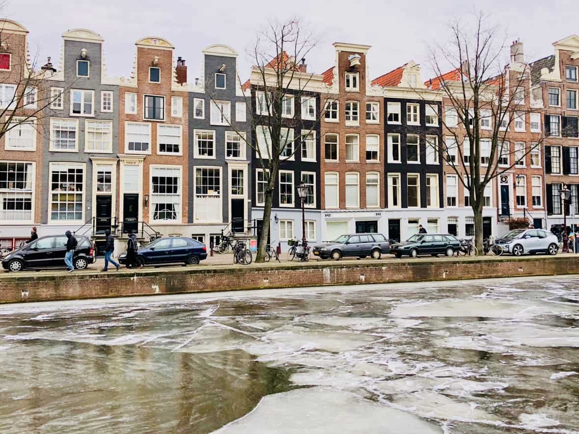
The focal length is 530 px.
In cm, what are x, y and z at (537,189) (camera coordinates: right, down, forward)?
(2284, -258, 4847)

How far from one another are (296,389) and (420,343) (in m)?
3.69

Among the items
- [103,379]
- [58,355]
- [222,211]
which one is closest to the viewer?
[103,379]

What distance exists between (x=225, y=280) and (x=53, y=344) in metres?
9.45

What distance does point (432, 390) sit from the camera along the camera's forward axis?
6.95 meters

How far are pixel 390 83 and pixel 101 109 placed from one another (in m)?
24.5

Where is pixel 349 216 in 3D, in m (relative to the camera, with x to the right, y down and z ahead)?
(4.87, -0.04, 43.14)

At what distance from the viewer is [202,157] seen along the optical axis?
39.9 metres

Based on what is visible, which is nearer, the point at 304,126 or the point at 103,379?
the point at 103,379

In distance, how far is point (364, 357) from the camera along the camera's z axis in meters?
8.82

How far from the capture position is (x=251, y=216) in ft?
134

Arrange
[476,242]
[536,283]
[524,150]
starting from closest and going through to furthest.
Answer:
[536,283] → [476,242] → [524,150]

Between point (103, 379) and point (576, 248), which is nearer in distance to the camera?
point (103, 379)

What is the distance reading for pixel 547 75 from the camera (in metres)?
48.9

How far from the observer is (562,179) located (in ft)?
161

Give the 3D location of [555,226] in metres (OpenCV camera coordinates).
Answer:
(24.50, 0.86, 48.41)

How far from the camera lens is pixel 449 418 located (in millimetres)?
5928

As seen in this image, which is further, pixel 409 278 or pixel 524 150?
pixel 524 150

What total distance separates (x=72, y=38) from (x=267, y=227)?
860 inches

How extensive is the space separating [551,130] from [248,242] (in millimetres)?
31062

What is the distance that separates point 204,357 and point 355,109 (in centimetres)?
3741

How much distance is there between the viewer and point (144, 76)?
128 feet

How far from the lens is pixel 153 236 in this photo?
36.8 m
